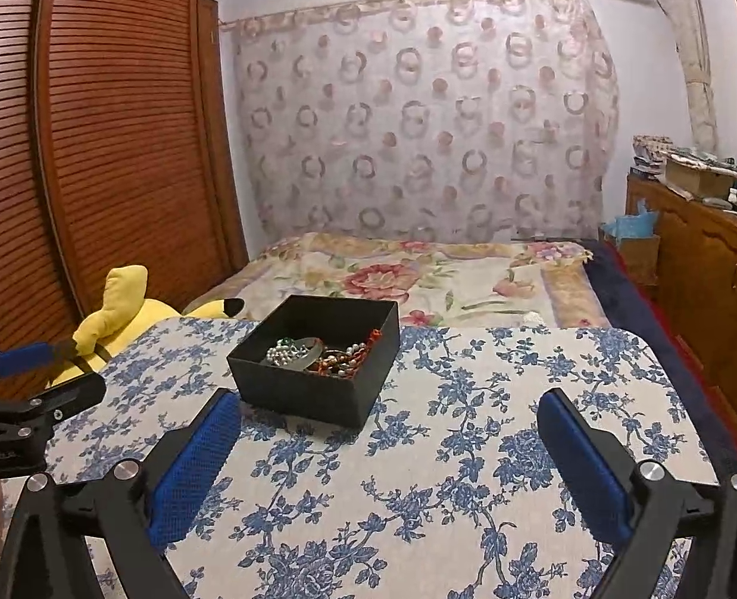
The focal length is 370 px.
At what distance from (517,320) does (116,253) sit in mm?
1153

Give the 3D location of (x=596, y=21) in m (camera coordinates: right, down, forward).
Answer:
(1.271, -1.580, 1.321)

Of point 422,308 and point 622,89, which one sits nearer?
point 422,308

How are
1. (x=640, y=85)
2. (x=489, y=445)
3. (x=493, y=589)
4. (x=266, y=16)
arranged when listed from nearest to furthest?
(x=493, y=589), (x=489, y=445), (x=640, y=85), (x=266, y=16)

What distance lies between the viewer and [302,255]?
1422 millimetres

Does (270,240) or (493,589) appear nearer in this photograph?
(493,589)

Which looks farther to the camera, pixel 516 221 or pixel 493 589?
pixel 516 221

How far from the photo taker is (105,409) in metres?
0.334

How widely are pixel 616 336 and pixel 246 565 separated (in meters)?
0.423

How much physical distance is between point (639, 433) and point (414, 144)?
2.000 metres

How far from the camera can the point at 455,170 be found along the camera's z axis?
77.78 inches

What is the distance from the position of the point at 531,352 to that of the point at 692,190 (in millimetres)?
1547

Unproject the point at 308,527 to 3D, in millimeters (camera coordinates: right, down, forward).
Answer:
(-43, 157, 215)

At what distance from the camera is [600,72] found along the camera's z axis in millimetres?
1464

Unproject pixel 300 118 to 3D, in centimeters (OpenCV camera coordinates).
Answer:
(-42.8, -109.6, 202.3)

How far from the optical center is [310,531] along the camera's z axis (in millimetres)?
213

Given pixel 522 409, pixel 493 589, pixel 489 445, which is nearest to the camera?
pixel 493 589

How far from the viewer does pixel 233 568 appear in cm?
18.4

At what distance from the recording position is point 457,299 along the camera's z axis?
42.34 inches

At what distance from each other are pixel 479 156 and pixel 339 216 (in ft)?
3.044

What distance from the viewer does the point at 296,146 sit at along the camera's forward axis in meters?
2.109

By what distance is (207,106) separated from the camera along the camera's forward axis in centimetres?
119.7

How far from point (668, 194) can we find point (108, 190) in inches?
88.48
